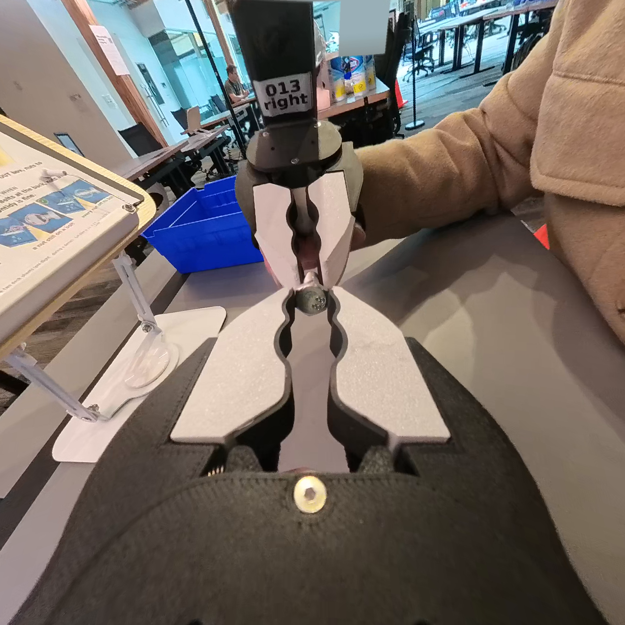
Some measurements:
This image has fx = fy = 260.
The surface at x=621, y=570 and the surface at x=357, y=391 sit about two hundred nine millimetres from each other.
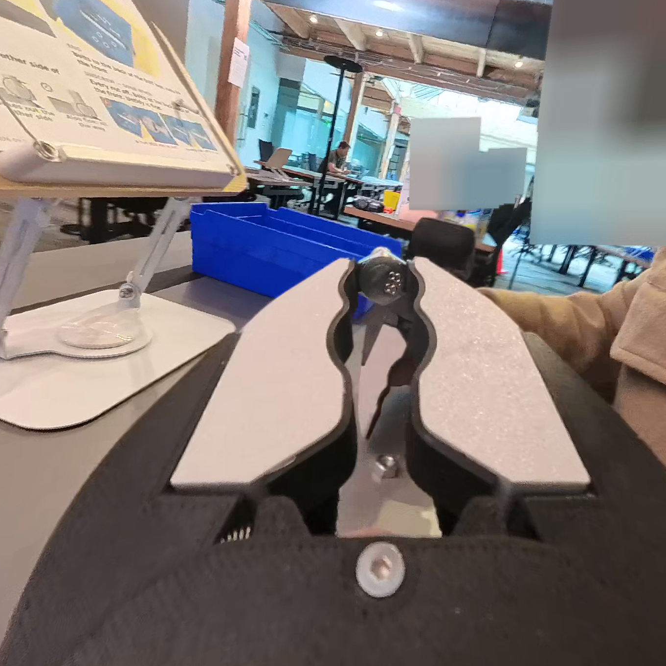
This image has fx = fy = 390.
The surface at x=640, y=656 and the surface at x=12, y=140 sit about three hundred thirty-five millimetres from each other.
